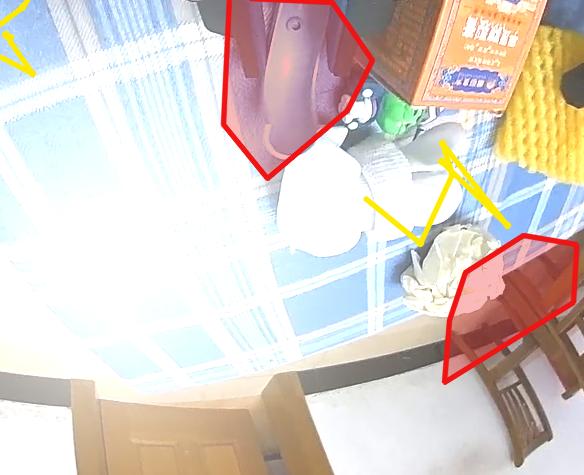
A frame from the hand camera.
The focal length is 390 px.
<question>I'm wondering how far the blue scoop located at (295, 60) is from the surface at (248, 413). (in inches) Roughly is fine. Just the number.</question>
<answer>81</answer>
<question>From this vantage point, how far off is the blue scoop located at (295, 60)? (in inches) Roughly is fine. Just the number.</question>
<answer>5</answer>
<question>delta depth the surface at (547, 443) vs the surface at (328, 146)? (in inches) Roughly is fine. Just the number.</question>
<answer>60</answer>
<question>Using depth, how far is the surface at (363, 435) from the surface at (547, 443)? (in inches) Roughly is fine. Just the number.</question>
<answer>46</answer>
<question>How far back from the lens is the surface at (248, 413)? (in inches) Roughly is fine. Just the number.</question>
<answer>75</answer>
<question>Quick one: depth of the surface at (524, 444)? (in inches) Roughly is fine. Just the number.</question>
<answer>62</answer>
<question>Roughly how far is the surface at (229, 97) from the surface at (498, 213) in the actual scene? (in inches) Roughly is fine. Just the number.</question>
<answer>8</answer>
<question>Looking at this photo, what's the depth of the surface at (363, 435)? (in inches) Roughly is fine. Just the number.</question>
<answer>63</answer>
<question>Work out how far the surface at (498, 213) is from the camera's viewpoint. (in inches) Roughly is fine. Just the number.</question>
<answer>10</answer>
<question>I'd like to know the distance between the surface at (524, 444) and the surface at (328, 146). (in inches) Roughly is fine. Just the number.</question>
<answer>87</answer>
